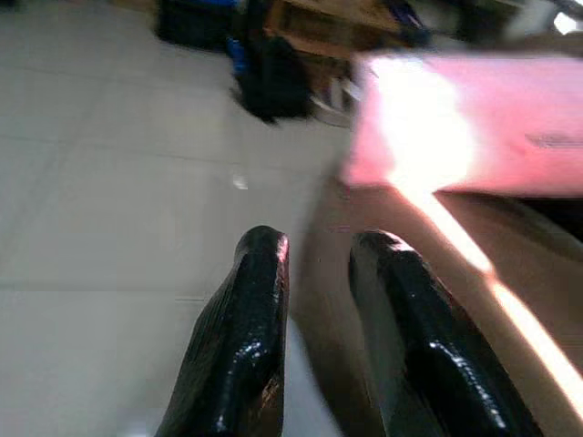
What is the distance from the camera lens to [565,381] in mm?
347

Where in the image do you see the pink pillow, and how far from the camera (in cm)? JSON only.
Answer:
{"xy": [475, 123], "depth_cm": 51.7}

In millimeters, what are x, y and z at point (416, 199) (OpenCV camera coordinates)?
(180, -20, 527)

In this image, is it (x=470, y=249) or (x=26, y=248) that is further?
(x=26, y=248)

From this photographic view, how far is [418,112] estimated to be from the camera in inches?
20.99

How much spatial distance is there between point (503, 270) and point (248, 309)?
0.473 metres

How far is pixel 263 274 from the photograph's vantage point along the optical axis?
0.230ft

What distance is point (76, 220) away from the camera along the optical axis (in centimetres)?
91.0

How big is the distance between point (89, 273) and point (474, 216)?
0.770 metres

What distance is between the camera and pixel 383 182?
1.773ft

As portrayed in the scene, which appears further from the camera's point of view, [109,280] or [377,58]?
[109,280]

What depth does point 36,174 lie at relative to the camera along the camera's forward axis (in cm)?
99.8

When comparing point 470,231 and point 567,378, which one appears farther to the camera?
point 470,231

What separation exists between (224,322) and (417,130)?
1.716ft

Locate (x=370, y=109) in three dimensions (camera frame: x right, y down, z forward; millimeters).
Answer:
(120, -155, 554)

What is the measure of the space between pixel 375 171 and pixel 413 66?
7.19 inches

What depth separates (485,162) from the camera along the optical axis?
516 mm

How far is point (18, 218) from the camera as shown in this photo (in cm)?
87.4
